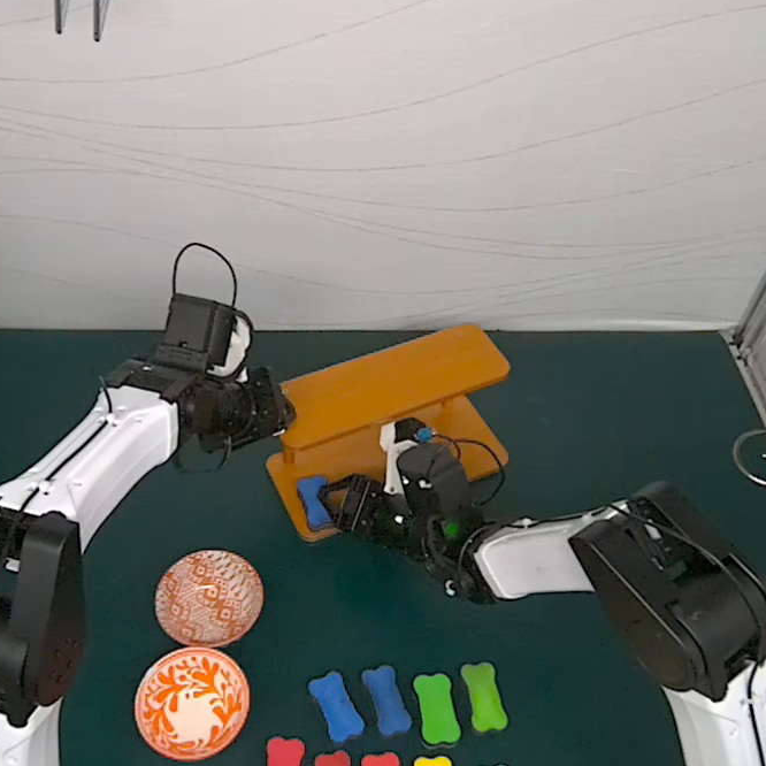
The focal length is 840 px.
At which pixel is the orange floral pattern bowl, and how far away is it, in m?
(192, 704), 0.879 m
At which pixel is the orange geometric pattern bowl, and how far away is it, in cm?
(206, 597), 95.9 cm
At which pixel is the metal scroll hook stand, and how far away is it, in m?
(765, 457), 0.690 m
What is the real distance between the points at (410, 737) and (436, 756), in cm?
3.1
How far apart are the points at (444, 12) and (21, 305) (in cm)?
71.2
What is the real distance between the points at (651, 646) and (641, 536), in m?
0.090
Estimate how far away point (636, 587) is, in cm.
57.5
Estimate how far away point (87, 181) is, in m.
1.058
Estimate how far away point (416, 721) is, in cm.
86.1
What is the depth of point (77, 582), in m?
0.540
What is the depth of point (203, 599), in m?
0.959
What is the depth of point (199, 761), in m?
0.833
